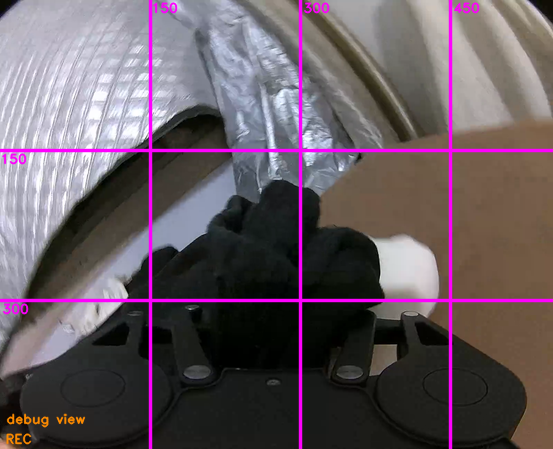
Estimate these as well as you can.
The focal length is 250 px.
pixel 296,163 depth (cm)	68.6
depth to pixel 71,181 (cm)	45.0
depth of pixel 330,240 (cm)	9.3
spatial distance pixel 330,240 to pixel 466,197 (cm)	21.8
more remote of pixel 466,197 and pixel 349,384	pixel 466,197
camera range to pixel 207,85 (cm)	51.2
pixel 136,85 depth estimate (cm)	45.4
